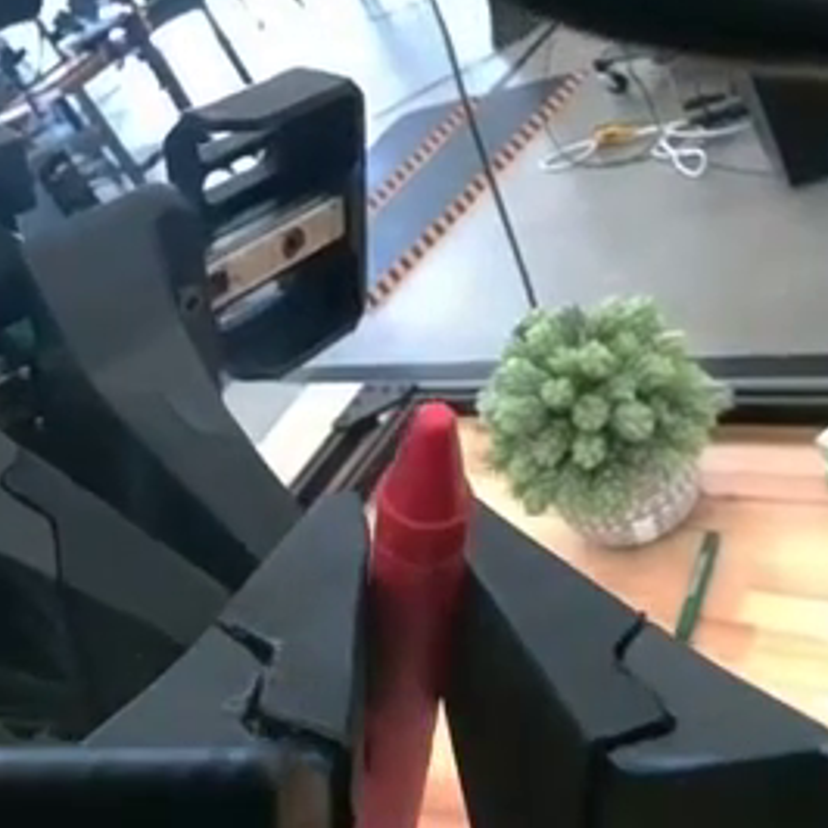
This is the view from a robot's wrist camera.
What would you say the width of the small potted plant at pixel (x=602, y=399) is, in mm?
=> It measures about 126 millimetres.
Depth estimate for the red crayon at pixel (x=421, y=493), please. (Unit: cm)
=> Depth: 8.6 centimetres.
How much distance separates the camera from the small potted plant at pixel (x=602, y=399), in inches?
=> Roughly 22.4 inches.
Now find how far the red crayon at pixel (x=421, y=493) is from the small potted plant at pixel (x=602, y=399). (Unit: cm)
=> About 50.6 centimetres apart.
